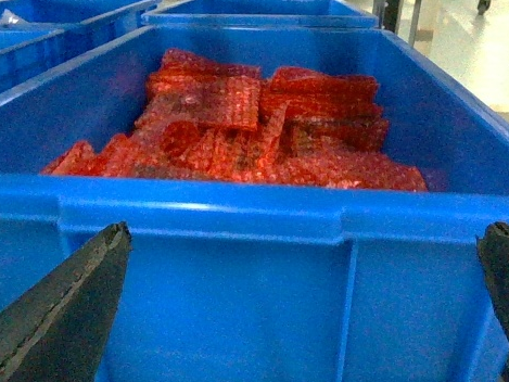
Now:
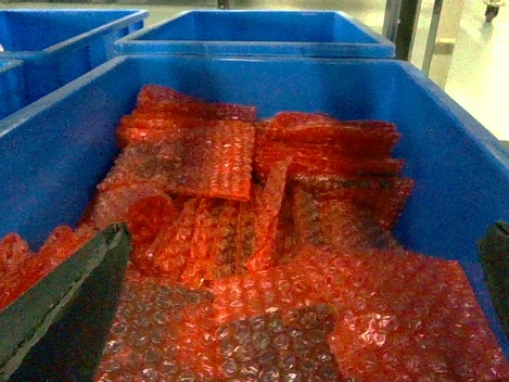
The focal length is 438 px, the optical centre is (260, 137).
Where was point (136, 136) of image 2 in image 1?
[162, 88]
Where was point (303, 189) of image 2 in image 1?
[299, 127]
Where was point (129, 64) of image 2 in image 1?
[154, 32]
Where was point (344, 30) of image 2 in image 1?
[337, 11]
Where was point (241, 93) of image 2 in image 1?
[248, 58]
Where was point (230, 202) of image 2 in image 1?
[241, 132]
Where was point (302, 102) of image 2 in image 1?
[299, 65]
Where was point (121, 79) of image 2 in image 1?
[148, 43]
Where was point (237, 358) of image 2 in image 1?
hidden
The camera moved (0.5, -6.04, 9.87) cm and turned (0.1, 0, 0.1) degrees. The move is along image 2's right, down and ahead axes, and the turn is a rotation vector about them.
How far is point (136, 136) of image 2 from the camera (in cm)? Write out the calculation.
Same point in image 1: (162, 88)
Lens distortion: small
With the camera's turn undone = (162, 88) rotated by (-0.1, 0, -0.1) degrees = (162, 89)
Parallax in y = 89 - 136 = -47 px
Pixels from centre = 89 - 137 = -48 px
Depth = (focal length * move down - pixels from centre * move ahead) / parallax = (438 * (-6.04) - (-48) * 9.87) / (-47) = (-2645.52 - (-473.76)) / (-47) = -2171.76 / (-47) = 46.2 cm
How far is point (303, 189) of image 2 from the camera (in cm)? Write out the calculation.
Same point in image 1: (299, 127)
Lens distortion: small
With the camera's turn undone = (299, 127) rotated by (-0.1, 0, -0.1) degrees = (299, 128)
Parallax in y = 128 - 189 = -61 px
Pixels from centre = 128 - 137 = -9 px
Depth = (focal length * move down - pixels from centre * move ahead) / parallax = (438 * (-6.04) - (-9) * 9.87) / (-61) = (-2645.52 - (-88.83)) / (-61) = -2556.69 / (-61) = 41.9 cm
